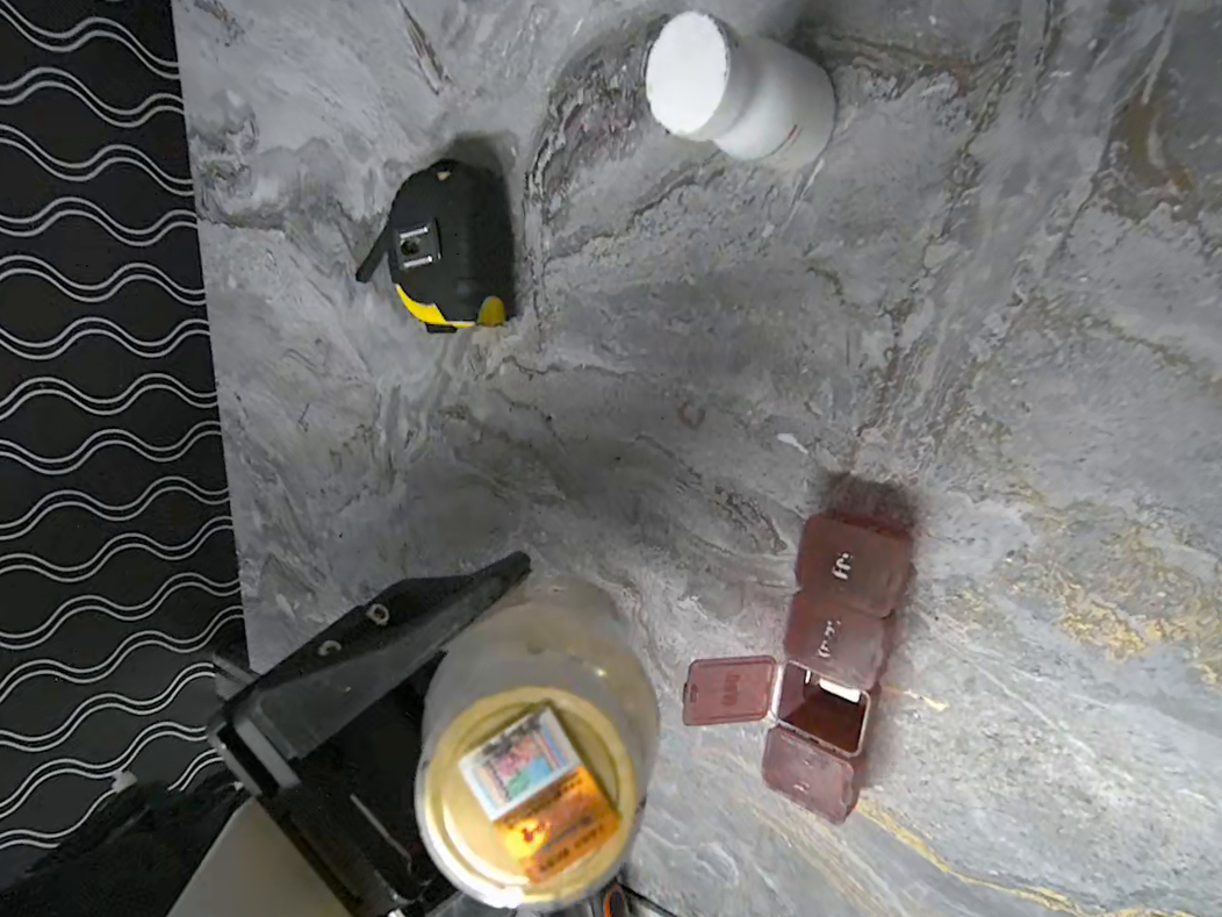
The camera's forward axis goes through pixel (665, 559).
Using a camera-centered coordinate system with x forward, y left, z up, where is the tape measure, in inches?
(15.0, 3.7, 5.7)
